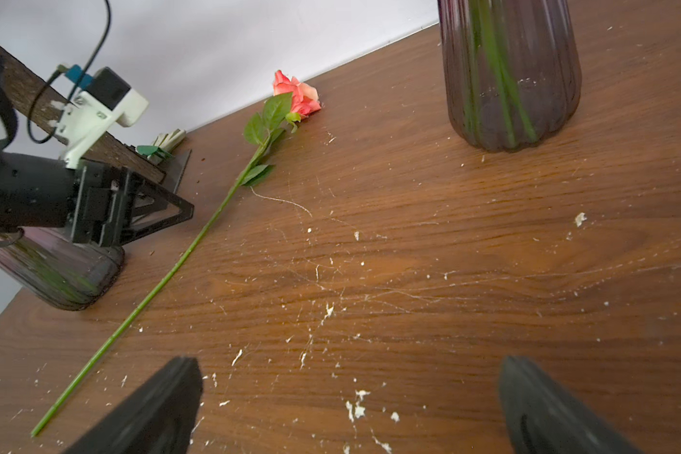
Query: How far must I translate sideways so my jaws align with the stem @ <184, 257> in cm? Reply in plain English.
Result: It comes to 19.9 cm to the left.
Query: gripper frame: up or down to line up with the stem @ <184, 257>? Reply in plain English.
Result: The gripper should go down.
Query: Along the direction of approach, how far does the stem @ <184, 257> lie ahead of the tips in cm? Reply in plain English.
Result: 27.4 cm.
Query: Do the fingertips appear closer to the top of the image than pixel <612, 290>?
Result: No.
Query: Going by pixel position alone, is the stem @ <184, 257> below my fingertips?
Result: No.
